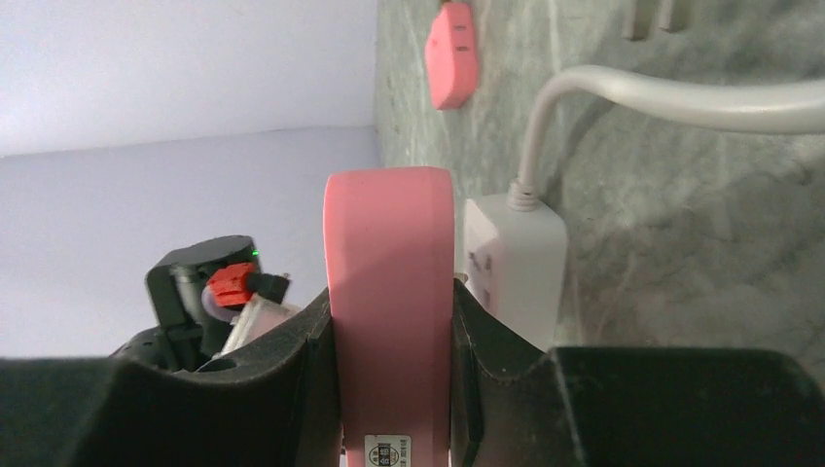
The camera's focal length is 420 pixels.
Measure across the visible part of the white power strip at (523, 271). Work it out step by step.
Physical span: about 4.8 cm
Endpoints: (465, 266), (564, 276)
Apparent span = sqrt((564 - 465)^2 + (276 - 266)^2) = 100 px
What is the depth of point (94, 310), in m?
0.757
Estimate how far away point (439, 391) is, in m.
0.109
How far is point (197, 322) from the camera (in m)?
0.286
